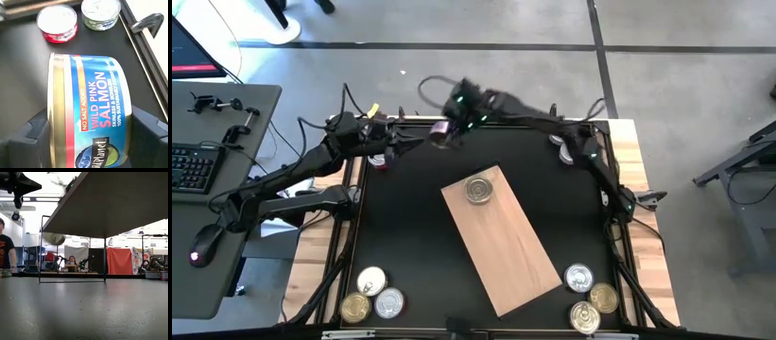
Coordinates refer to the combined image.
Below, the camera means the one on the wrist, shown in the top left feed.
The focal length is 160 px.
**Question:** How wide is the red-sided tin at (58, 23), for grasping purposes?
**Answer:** The estimated width of the red-sided tin at (58, 23) is 0.09 meters.

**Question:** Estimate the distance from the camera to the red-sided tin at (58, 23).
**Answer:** The scene depth at the red-sided tin at (58, 23) is 0.34 meters.

